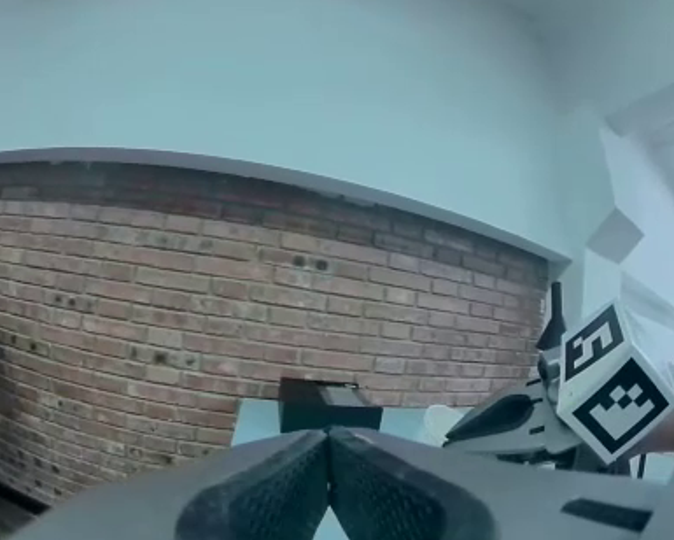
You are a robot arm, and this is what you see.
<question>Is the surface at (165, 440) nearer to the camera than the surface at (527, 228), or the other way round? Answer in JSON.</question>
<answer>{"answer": "surface at (165, 440)"}</answer>
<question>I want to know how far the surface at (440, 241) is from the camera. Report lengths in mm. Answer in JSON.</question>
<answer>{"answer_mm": 946}</answer>
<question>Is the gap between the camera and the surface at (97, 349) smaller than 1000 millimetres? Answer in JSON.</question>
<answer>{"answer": true}</answer>
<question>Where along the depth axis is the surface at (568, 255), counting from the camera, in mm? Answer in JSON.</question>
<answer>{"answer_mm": 954}</answer>
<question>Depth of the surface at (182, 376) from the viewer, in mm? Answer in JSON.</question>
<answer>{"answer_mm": 682}</answer>
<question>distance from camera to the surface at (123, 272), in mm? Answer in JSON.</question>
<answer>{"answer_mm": 674}</answer>
